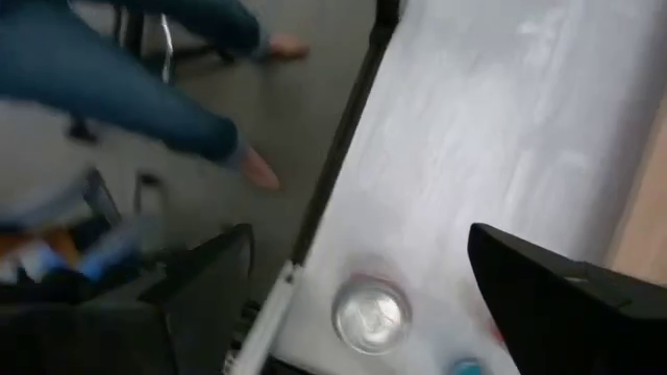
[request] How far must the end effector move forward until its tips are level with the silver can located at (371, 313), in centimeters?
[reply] 21.0 centimeters or so.
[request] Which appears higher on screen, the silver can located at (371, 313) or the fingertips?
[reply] In the image, the fingertips appear higher than the silver can located at (371, 313).
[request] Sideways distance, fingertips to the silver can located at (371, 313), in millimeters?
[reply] Maybe 35 millimeters to the right.
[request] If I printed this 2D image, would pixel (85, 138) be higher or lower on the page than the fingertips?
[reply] Pixel (85, 138) is higher in the 2D image.
